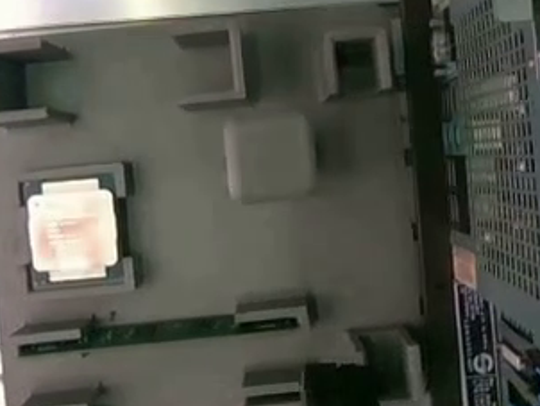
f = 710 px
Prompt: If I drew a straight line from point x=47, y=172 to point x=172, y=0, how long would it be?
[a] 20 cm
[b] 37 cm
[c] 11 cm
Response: c

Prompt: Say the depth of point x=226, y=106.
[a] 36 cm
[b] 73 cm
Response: a

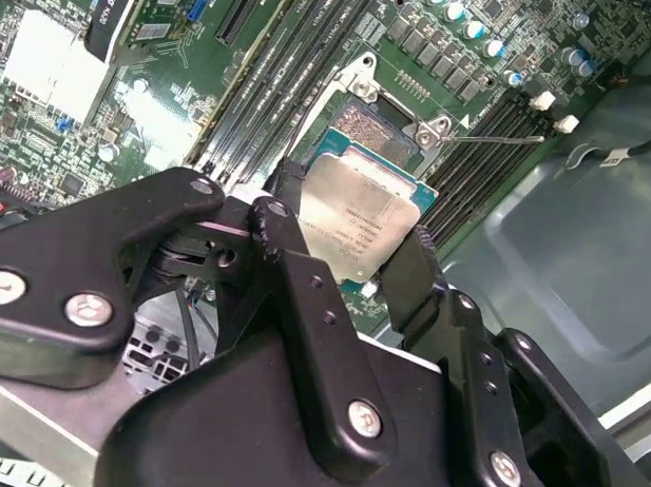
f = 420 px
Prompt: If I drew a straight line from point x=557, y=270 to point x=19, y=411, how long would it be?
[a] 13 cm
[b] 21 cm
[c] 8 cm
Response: b

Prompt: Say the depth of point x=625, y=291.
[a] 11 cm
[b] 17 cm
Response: b

